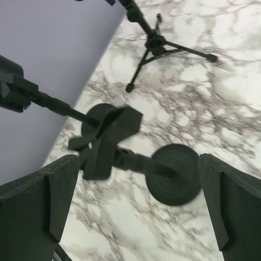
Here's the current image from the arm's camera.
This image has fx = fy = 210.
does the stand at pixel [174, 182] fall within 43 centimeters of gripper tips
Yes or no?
yes

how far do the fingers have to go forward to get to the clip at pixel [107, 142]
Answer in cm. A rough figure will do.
approx. 4 centimeters

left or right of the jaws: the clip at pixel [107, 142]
left

